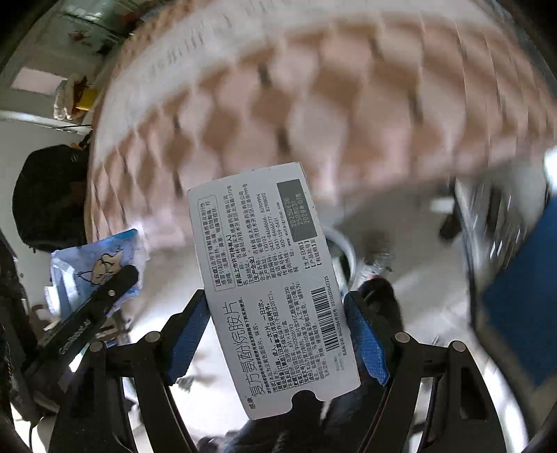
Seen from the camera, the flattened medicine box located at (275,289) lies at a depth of 10.5 cm.
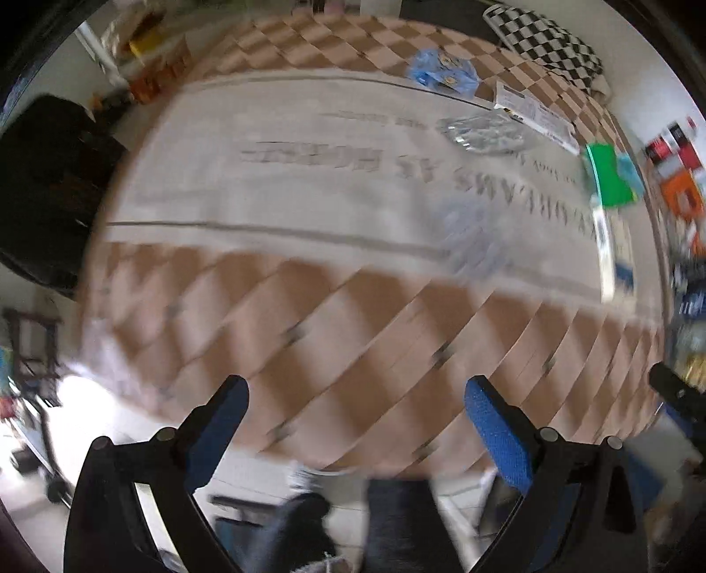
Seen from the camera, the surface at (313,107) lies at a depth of 23.8 cm.
